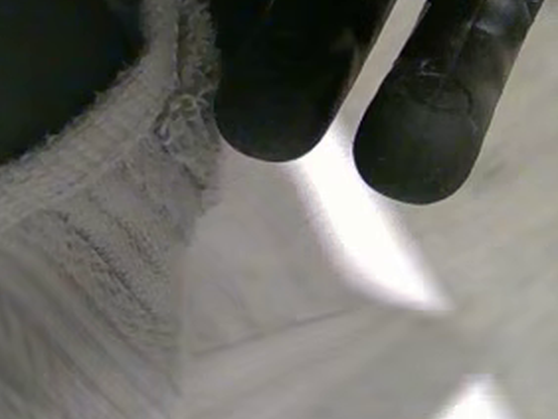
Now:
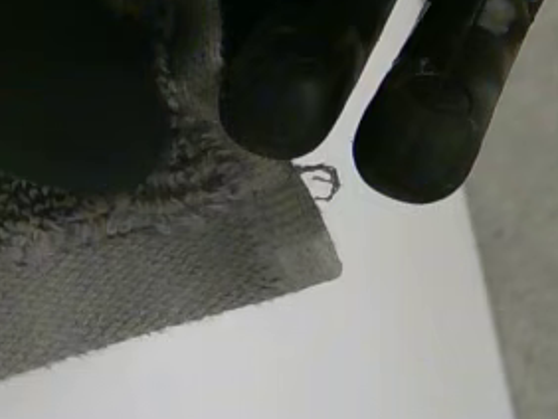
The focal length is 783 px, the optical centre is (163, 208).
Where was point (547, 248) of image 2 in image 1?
out of view
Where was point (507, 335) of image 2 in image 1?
out of view
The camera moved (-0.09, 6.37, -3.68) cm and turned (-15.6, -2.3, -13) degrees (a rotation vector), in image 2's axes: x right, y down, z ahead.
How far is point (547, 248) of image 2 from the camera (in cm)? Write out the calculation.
Same point in image 1: out of view, so can't triangulate
Depth ≈ 56.1 cm
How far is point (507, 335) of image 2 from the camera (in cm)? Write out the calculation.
Same point in image 1: out of view, so can't triangulate
Depth ≈ 58.6 cm
